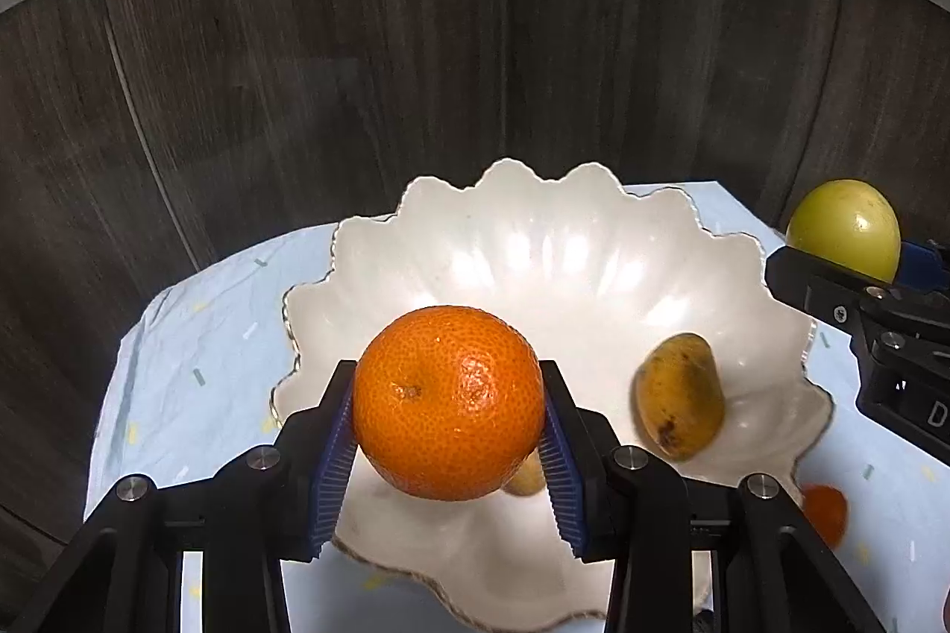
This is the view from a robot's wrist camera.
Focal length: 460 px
Query: If a scanner moves across this frame right to left, which of the large round orange mandarin @ (449, 412) or the brown-spotted yellow oval fruit @ (676, 385) gets scanned earlier?
Result: The brown-spotted yellow oval fruit.
Query: If a laser dot intended for the large round orange mandarin @ (449, 412) fell on the brown-spotted yellow oval fruit @ (676, 385), would the dot be off to the right or left of where it should be?
Result: Right.
